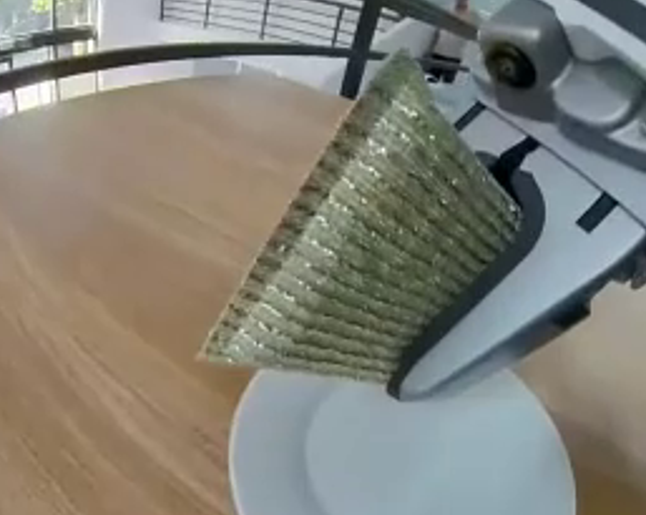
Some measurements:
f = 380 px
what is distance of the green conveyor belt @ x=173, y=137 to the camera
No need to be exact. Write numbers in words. can't see any green conveyor belt
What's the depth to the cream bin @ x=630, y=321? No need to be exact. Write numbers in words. not in frame
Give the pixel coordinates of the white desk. not in view
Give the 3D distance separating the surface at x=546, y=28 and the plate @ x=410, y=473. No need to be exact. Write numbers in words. nineteen centimetres
